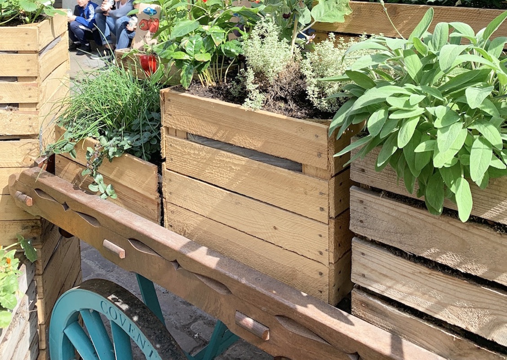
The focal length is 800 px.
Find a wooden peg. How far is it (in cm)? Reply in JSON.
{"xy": [252, 326], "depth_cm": 197.8}
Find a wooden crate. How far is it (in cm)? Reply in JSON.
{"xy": [258, 191], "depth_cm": 201.6}
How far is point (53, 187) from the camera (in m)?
2.530
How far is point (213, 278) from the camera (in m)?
2.065
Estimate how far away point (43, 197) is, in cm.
261.5
